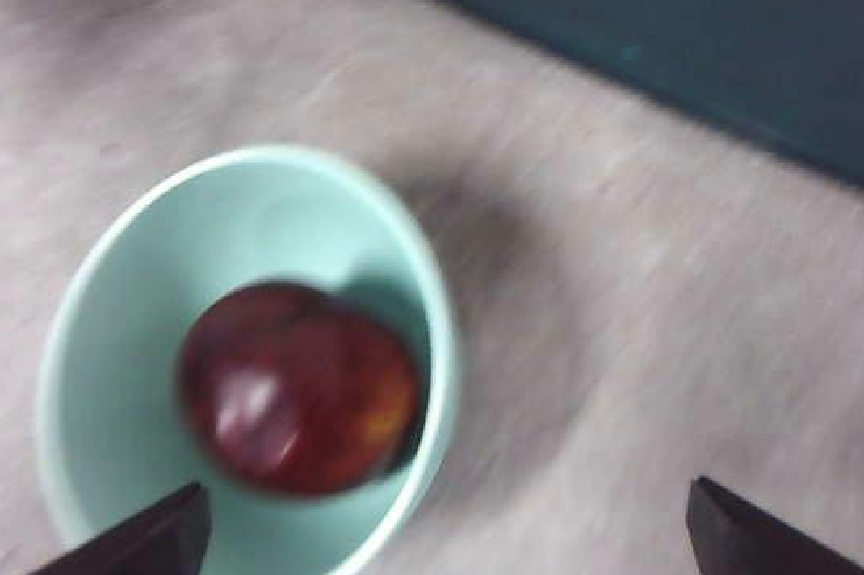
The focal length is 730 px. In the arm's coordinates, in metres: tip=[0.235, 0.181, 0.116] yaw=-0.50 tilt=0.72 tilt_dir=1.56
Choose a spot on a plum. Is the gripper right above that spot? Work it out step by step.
Plum: pixel (297, 388)
Spot straight below the gripper: (572, 509)
Offset right in the image ≈ -0.055 m
Offset up in the image ≈ 0.028 m
Image right, in the arm's axes = (cos(yaw), sin(yaw)) = (cos(-0.50), sin(-0.50)) = (0.878, -0.479)
Image up, in the arm's axes = (-sin(yaw), cos(yaw)) = (0.479, 0.878)
Move = offset right × image right + offset up × image up = -0.055 × (0.878, -0.479) + 0.028 × (0.479, 0.878) = (-0.035, 0.051) m
New position = tip + move = (0.235, 0.181) + (-0.035, 0.051) = (0.200, 0.232) m
Distance to move = √((-0.035)² + 0.051²) = 0.062 m
Lined up (within 0.02 m)? 0.062 ≥ 0.02, so no
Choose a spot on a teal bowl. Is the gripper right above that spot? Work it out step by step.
Teal bowl: pixel (268, 210)
Spot straight below the gripper: (572, 509)
Offset right in the image ≈ -0.080 m
Offset up in the image ≈ 0.085 m
Image right, in the arm's axes = (cos(yaw), sin(yaw)) = (cos(-0.50), sin(-0.50)) = (0.878, -0.479)
Image up, in the arm's axes = (-sin(yaw), cos(yaw)) = (0.479, 0.878)
Move = offset right × image right + offset up × image up = -0.080 × (0.878, -0.479) + 0.085 × (0.479, 0.878) = (-0.030, 0.113) m
New position = tip + move = (0.235, 0.181) + (-0.030, 0.113) = (0.205, 0.294) m
Distance to move = √((-0.030)² + 0.113²) = 0.117 m
Lined up (within 0.02 m)? 0.117 ≥ 0.02, so no
